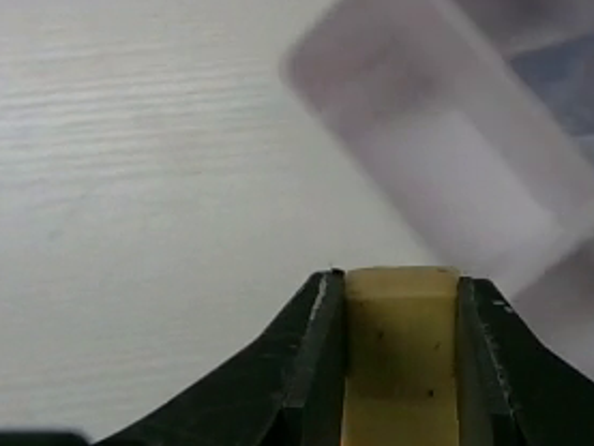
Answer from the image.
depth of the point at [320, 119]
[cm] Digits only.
31.3
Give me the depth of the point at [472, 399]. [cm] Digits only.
11.1
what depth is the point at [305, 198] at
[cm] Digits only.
31.7
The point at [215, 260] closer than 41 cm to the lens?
Yes
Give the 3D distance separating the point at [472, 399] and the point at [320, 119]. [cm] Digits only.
21.2
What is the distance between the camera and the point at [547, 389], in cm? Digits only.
9.0
